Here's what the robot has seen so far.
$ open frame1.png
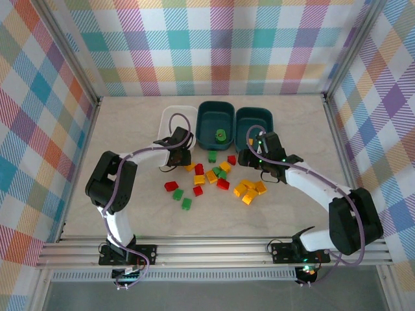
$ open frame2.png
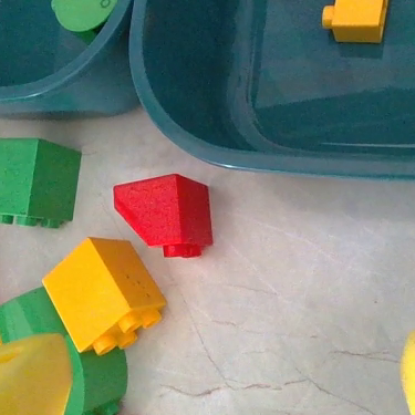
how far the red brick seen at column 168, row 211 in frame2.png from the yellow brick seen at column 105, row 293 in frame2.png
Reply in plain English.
The actual distance between the red brick seen at column 168, row 211 in frame2.png and the yellow brick seen at column 105, row 293 in frame2.png is close to 45 mm.
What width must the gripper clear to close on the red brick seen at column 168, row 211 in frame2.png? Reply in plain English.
The red brick seen at column 168, row 211 in frame2.png is roughly 39 mm across.
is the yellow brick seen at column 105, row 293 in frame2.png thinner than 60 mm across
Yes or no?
yes
